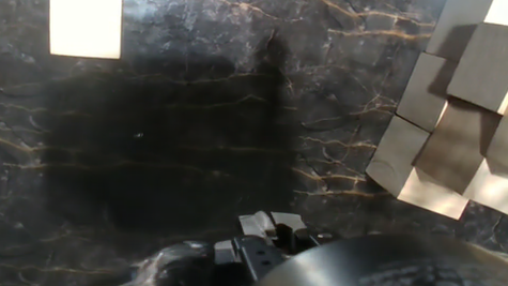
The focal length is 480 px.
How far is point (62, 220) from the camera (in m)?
0.430
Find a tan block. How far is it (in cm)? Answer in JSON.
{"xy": [421, 105], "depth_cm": 40.0}
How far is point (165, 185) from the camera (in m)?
0.431
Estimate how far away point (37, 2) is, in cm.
38.0
